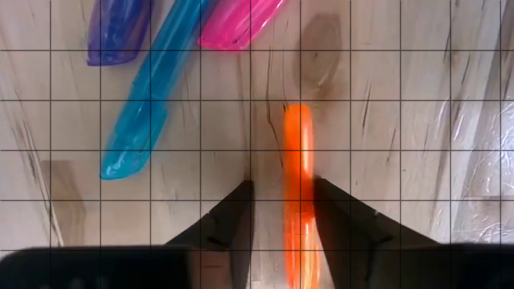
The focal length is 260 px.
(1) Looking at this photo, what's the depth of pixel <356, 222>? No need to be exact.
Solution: around 7 cm
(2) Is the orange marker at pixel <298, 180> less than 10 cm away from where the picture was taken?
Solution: yes
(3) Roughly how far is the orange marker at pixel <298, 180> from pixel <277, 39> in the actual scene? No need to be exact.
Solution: around 4 cm
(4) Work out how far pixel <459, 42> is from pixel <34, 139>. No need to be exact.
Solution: around 13 cm
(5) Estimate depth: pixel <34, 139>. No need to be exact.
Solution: around 8 cm
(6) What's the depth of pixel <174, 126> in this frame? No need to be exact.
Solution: around 8 cm
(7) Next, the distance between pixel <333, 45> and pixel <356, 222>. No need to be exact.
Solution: around 5 cm
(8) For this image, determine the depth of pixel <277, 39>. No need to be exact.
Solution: around 7 cm
